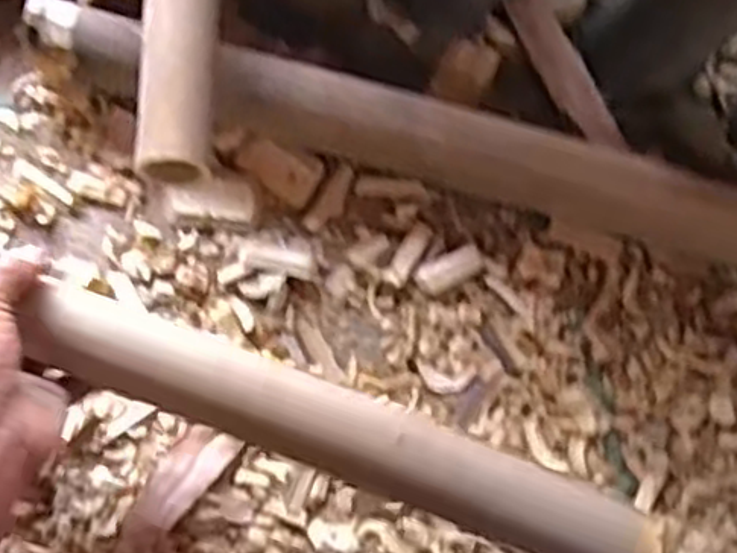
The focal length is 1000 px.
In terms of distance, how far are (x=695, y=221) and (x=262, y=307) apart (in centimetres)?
27.5

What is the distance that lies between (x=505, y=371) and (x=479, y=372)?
17 millimetres

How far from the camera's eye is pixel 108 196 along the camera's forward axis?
0.673 m

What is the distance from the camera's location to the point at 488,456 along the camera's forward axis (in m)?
0.526

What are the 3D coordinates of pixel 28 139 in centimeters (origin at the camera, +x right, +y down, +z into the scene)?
(-23.4, -9.3, 68.2)

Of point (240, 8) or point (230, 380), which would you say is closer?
point (230, 380)

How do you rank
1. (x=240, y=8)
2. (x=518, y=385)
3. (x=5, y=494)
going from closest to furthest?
1. (x=5, y=494)
2. (x=518, y=385)
3. (x=240, y=8)

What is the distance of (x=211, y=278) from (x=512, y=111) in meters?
0.234

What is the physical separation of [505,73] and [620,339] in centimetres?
20.3

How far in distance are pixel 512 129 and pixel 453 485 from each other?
0.777 ft

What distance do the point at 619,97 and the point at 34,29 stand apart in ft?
1.292

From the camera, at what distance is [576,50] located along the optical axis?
721 millimetres

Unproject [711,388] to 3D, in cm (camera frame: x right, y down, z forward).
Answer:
(22.1, 7.5, 66.6)

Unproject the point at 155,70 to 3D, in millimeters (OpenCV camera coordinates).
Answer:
(-120, -113, 568)

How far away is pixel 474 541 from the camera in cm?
61.0

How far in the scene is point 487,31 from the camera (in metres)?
0.735

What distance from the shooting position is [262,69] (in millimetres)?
645

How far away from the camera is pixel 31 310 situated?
0.521m

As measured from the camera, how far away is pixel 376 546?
606 mm

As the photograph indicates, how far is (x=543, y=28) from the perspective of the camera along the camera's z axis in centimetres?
72.2

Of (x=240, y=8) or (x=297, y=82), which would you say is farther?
(x=240, y=8)

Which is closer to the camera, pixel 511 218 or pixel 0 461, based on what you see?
pixel 0 461

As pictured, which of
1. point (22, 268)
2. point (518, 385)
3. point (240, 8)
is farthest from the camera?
point (240, 8)
